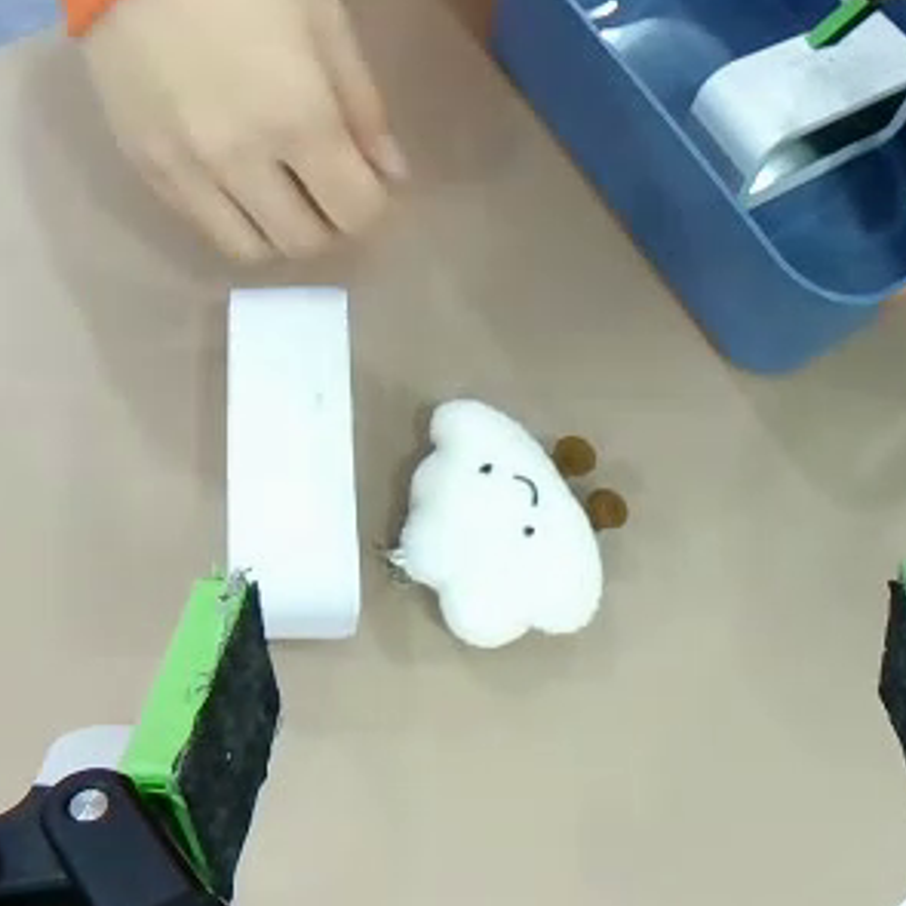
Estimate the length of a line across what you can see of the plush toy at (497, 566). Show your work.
True span ≈ 8.7 cm
Edges: (473, 643), (536, 443)
Span in pixels = √((536 − 473)² + (643 − 443)²) = 210 px
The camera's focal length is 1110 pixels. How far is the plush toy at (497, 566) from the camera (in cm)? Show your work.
Distance = focal length × true span ÷ span in pixels = 1110 × 8.7 ÷ 210 = 46.0 cm
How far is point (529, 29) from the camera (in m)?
0.551
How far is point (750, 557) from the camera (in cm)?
50.2
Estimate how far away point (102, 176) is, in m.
0.513
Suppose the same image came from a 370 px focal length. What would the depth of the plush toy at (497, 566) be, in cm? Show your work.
Distance = focal length × true span ÷ span in pixels = 370 × 8.7 ÷ 210 = 15.3 cm
